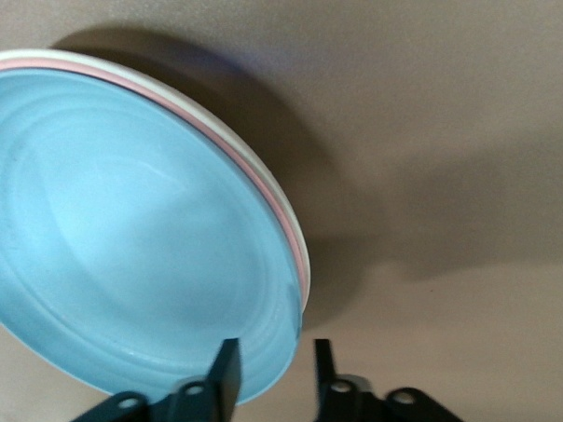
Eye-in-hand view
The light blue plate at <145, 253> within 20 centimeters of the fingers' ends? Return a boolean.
True
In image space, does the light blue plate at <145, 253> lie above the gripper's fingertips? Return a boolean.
True
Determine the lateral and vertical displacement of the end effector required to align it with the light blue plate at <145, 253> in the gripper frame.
Left: 7.7 centimeters, up: 3.8 centimeters
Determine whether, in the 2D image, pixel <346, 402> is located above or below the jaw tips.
Below
